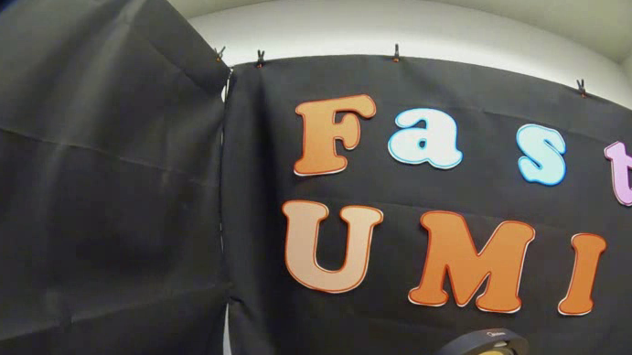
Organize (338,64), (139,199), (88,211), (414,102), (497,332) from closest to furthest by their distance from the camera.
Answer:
(497,332) → (88,211) → (139,199) → (414,102) → (338,64)

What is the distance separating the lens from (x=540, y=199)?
2.423 ft

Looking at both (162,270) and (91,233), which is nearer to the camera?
(91,233)

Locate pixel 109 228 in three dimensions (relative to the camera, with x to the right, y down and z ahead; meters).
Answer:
(-0.461, 0.097, 0.527)

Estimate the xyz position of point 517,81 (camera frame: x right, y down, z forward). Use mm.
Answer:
(751, -479, 891)

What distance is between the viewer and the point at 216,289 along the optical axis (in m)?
0.89

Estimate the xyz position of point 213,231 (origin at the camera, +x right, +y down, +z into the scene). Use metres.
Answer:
(-0.361, 0.199, 0.964)

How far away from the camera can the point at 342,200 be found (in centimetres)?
92.7

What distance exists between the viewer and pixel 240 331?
91.8 centimetres

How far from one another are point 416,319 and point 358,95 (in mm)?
880

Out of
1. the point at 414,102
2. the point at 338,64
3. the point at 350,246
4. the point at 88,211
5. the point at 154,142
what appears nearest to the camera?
the point at 88,211

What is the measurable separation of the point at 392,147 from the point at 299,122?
346 mm

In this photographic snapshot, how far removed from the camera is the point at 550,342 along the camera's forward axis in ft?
1.87

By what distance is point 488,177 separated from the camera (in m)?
0.81

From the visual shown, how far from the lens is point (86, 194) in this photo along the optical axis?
18.75 inches

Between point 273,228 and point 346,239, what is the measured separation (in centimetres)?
27.4

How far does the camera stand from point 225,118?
112.4cm

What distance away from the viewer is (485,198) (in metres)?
0.80

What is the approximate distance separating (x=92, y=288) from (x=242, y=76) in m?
1.06

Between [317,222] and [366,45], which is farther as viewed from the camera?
[366,45]

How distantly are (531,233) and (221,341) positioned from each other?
1.16 meters

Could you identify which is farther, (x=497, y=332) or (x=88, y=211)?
(x=88, y=211)

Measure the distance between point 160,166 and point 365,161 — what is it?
0.62 meters
